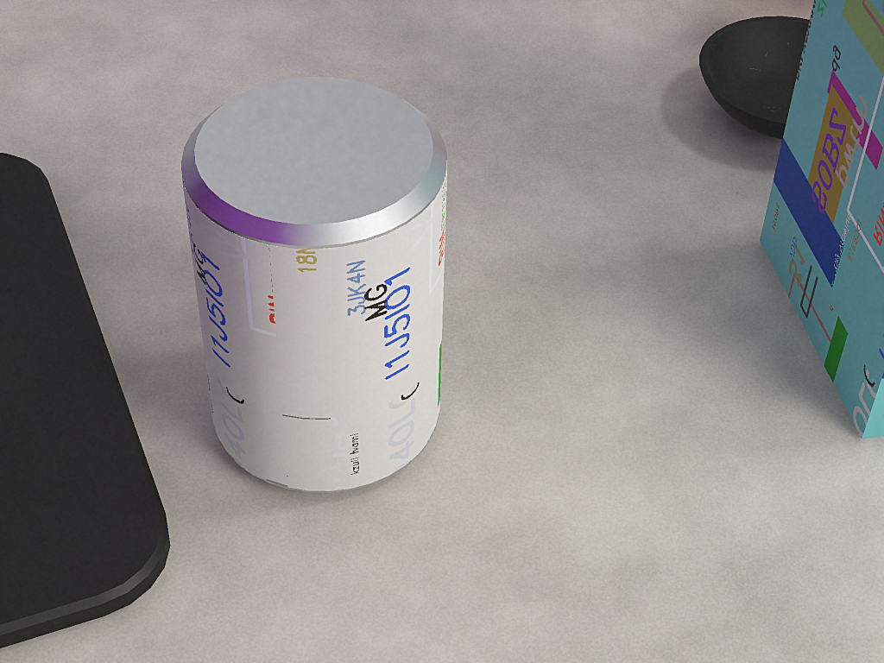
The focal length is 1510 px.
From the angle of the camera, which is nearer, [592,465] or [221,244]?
[221,244]

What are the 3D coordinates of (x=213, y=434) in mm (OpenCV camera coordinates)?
(-74, 33, 489)

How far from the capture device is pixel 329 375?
0.431m

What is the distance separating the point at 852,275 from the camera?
48.5cm

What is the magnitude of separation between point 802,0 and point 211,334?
1.189 feet

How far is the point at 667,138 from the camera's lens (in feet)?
1.986

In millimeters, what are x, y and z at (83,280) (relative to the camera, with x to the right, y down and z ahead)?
(-125, -18, 527)

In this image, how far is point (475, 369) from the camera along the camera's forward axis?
513 millimetres

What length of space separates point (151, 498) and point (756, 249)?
0.793ft

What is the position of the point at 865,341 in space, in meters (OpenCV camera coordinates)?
(0.135, 0.003, 0.481)

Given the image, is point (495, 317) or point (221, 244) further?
point (495, 317)

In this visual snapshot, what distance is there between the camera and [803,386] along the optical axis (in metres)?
0.510

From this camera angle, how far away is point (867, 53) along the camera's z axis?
45.6 centimetres

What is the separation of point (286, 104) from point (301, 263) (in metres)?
0.058

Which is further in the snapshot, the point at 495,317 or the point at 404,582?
the point at 495,317

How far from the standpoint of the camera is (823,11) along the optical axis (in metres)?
0.483

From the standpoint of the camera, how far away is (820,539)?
1.524ft

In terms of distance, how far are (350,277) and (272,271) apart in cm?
2.1

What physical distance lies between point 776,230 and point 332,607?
0.217 metres

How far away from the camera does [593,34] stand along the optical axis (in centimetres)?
65.7

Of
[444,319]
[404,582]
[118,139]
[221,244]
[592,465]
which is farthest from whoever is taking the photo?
[118,139]

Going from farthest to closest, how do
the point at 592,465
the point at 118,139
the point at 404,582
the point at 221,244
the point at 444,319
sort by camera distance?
the point at 118,139 → the point at 444,319 → the point at 592,465 → the point at 404,582 → the point at 221,244
